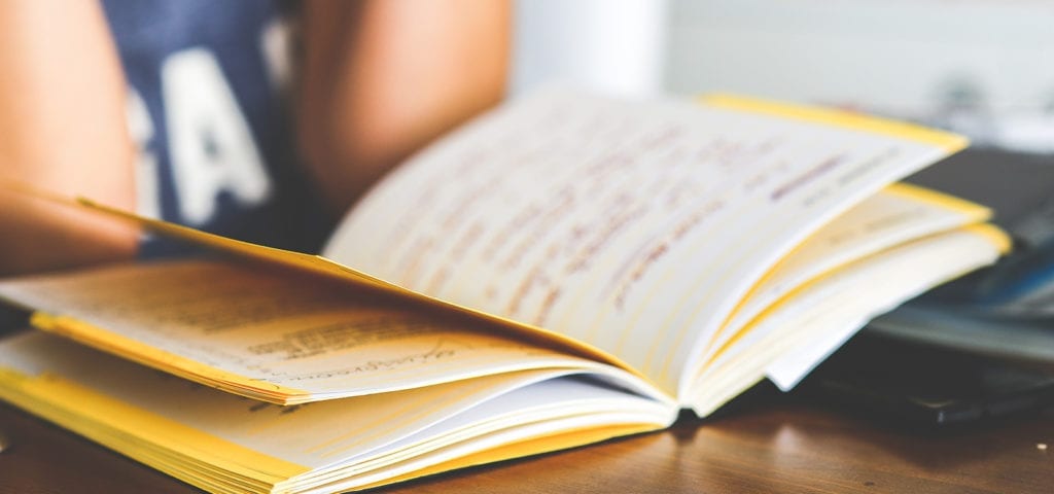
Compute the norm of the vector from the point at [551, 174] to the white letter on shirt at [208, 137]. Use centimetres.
It's about 18.0 centimetres.
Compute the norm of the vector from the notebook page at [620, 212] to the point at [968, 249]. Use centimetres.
It's about 11.6 centimetres.
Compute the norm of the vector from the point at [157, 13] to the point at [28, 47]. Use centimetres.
It's about 8.1 centimetres.
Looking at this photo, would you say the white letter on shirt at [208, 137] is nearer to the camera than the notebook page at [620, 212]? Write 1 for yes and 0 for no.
0
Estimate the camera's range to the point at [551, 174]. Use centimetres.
Roughly 54.3 centimetres.
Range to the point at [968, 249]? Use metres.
Depth: 0.510 metres.
